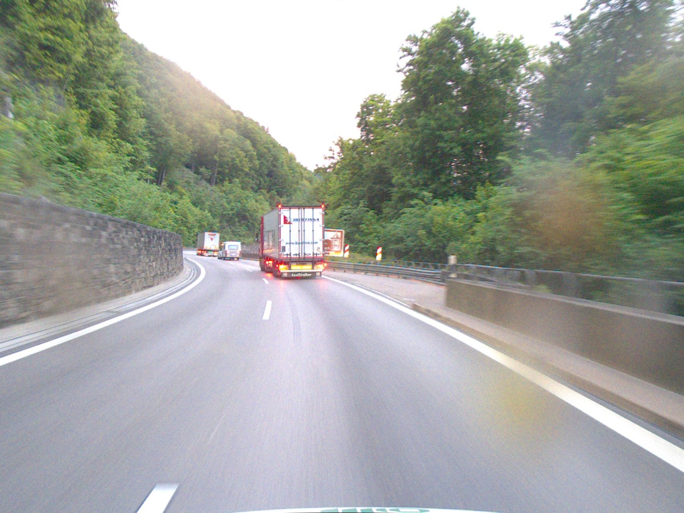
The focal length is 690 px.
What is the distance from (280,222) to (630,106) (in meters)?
29.5

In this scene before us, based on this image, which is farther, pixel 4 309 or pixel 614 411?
pixel 4 309

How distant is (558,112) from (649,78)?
173 ft

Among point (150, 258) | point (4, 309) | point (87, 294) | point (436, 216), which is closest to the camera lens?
point (4, 309)

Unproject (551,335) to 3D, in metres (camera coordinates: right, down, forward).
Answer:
(3.35, 1.20, 11.04)

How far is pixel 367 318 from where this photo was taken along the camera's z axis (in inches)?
640

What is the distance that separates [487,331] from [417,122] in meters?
58.0

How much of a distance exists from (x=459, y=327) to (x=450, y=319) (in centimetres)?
90

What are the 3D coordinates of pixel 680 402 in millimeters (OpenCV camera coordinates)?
(3259, 1343, 6663)

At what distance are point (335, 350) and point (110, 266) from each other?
1286 cm

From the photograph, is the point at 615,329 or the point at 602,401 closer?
the point at 602,401

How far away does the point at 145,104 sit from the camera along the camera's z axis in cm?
7376

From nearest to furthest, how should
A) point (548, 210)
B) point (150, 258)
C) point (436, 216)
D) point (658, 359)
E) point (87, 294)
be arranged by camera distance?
1. point (658, 359)
2. point (87, 294)
3. point (150, 258)
4. point (548, 210)
5. point (436, 216)

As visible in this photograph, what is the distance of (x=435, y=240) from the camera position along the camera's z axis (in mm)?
55284

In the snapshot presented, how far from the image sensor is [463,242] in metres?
54.8

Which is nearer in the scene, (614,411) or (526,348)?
(614,411)

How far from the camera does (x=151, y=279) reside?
28.8 m

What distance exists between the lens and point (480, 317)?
15253mm

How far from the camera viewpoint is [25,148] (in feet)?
90.7

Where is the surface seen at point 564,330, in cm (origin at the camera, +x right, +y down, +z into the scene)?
(336, 106, 1042)

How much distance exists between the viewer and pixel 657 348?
773cm

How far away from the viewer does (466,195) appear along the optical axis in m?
69.2

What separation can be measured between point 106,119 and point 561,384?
53.6 metres
